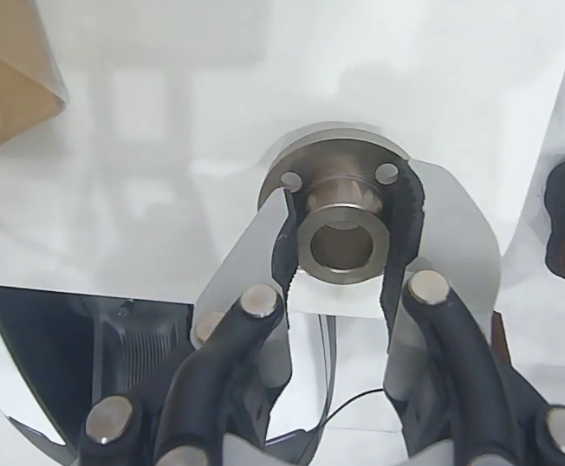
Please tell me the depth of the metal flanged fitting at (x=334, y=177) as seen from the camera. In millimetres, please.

121 mm.

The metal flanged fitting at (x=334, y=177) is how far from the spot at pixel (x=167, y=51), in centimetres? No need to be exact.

7 cm.

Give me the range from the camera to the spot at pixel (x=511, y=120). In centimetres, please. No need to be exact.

12 cm.

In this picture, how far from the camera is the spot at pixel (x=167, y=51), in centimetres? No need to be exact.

13 cm.

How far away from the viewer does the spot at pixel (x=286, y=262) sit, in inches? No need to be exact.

4 in.

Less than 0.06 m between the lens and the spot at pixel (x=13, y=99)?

No.

